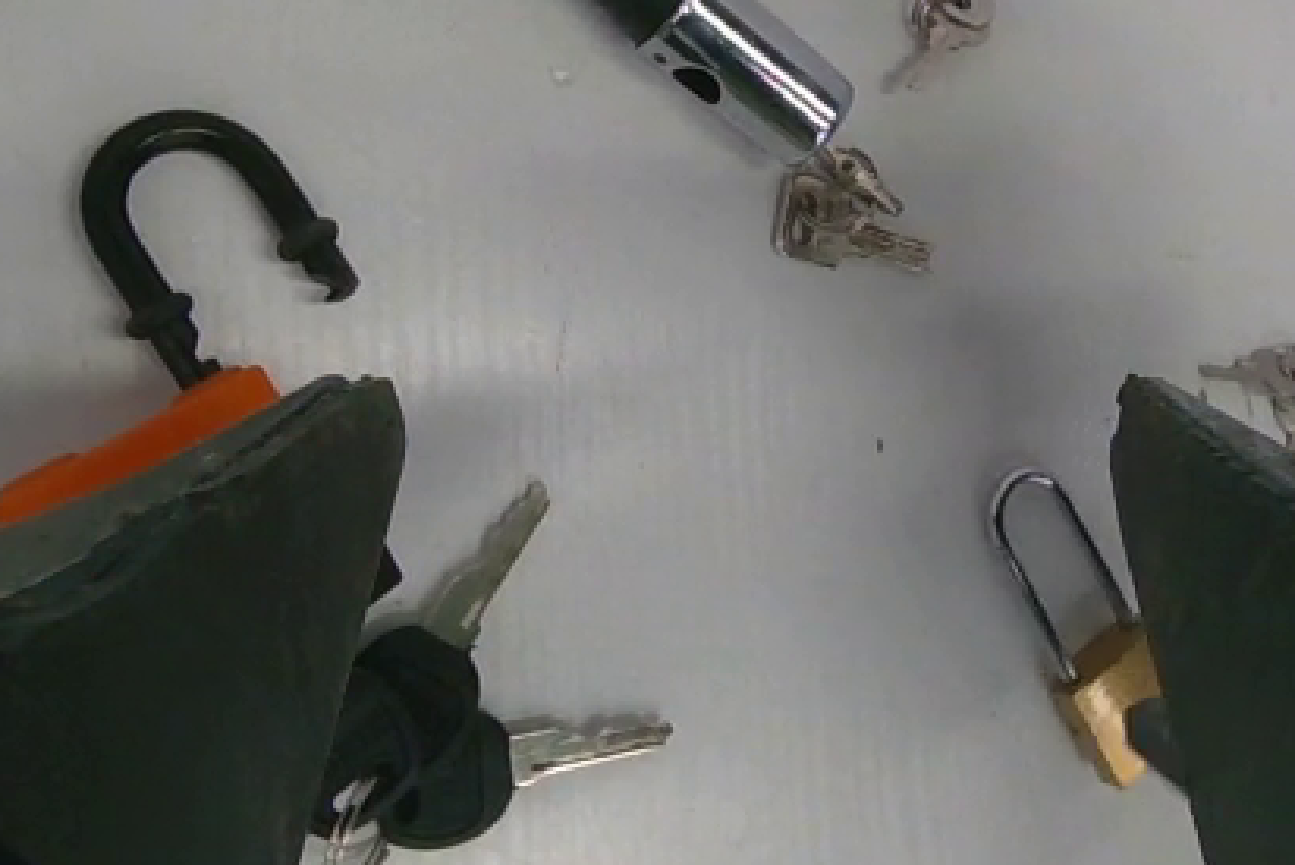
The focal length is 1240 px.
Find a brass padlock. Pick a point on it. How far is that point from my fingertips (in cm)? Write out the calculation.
Where the fingertips would meet: at (747, 407), depth ≈ 14.9 cm
Brass padlock: at (1111, 671), depth ≈ 27.6 cm
Forward = object depth - fingertip depth = 27.6 - 14.9 = 12.7 cm
Right of the fingertips ≈ 8.2 cm
Down from the fingertips ≈ 7.5 cm
Straight-line distance = sqrt(forward^2 + right^2 + down^2) = sqrt(12.7^2 + 8.2^2 + 7.5^2) = 16.9 cm
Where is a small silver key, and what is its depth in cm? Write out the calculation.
Pixel: (463, 599)
Edge pixels: (443, 636), (528, 482)
Size in pixels = sqrt((528 - 443)^2 + (636 - 482)^2) = 176 px
True size ≈ 3.0 cm
Distance from the camera = focal length * true size / size in pixels = 1240 * 3.0 / 176 = 21.1 cm
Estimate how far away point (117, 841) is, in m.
0.088
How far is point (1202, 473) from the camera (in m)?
0.119
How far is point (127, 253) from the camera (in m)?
0.189
